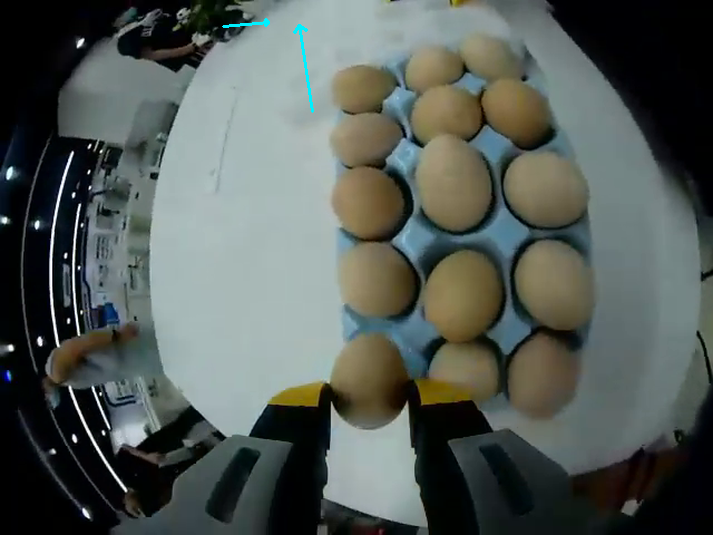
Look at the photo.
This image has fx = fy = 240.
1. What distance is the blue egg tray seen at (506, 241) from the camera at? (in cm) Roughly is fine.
10
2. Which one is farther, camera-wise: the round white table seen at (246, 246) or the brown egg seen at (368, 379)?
round white table
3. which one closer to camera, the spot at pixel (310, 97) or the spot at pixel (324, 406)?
spot at pixel (324, 406)
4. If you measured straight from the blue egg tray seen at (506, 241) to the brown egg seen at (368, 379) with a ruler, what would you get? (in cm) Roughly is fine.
9
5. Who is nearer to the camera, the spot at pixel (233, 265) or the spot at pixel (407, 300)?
spot at pixel (407, 300)
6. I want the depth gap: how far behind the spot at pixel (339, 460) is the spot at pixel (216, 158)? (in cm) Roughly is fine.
11
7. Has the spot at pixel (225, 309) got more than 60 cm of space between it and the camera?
No.
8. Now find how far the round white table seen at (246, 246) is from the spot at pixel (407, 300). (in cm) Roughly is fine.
21
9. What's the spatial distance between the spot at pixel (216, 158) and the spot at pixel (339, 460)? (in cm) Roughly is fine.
47
